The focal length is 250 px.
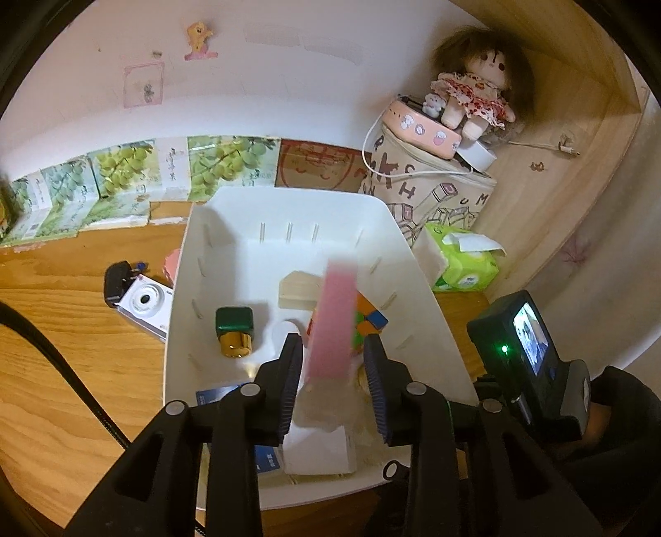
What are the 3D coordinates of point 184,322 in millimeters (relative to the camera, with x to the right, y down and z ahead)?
(-125, 39, 188)

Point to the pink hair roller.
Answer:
[333,321]

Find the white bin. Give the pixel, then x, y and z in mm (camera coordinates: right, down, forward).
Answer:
[288,210], at (-54, -84, 315)

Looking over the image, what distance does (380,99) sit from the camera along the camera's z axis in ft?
1.099

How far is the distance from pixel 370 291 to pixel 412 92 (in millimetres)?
337

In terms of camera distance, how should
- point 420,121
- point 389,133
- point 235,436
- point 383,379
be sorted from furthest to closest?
point 389,133
point 420,121
point 383,379
point 235,436

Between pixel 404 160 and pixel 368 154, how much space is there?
12.4 centimetres

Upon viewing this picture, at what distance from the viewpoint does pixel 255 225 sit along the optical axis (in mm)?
320

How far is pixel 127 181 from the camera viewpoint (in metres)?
0.324

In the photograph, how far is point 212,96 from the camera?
0.896ft

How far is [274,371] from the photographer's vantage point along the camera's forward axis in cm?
8.7

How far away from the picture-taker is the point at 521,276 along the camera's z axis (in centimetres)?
32.3

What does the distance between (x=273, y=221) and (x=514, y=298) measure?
0.286 m

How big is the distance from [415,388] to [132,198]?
1.631 feet

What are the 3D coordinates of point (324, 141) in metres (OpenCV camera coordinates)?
(-0.012, -0.224, 0.382)

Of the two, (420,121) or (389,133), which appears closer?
(420,121)

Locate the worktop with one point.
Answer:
(86, 344)

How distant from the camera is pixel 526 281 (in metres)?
0.316

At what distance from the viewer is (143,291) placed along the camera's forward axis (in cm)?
22.6

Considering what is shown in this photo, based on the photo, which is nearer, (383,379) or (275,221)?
(383,379)
